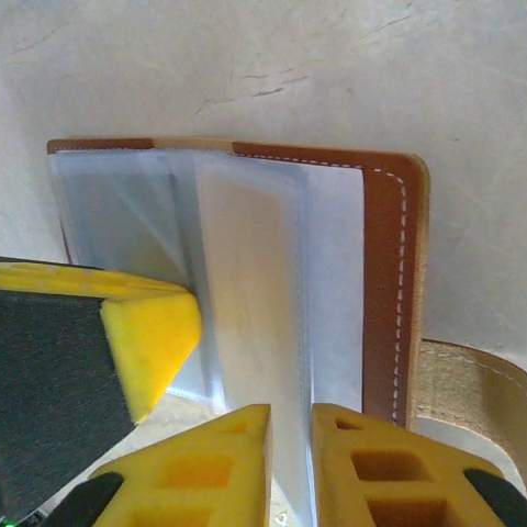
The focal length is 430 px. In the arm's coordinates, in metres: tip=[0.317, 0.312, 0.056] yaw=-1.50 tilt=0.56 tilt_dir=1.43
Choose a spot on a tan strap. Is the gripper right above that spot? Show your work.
Tan strap: at (486, 407)
Where the gripper would land: (370, 336)
Offset right in the image ~ 0.034 m
Offset up in the image ~ -0.011 m
Image right, in the arm's axes = (cos(yaw), sin(yaw)) = (cos(-1.50), sin(-1.50)) = (0.071, -0.997)
Image up, in the arm's axes = (-sin(yaw), cos(yaw)) = (0.997, 0.071)
Move = offset right * image right + offset up * image up = 0.034 * (0.071, -0.997) + (-0.011) * (0.997, 0.071) = (-0.009, -0.035) m
New position = tip + move = (0.317, 0.312) + (-0.009, -0.035) = (0.308, 0.277) m
Distance to move = sqrt((-0.009)**2 + (-0.035)**2) = 0.036 m
Lined up (within 0.02 m)? 0.036 >= 0.02, so no
